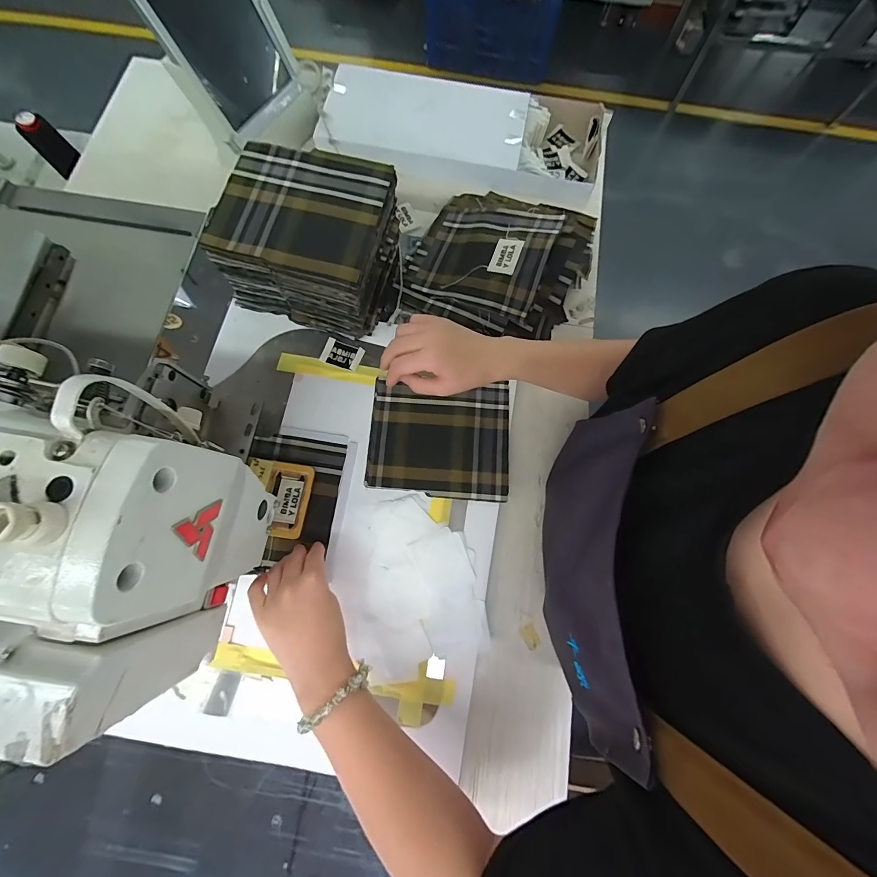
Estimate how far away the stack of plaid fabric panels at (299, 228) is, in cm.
44.3
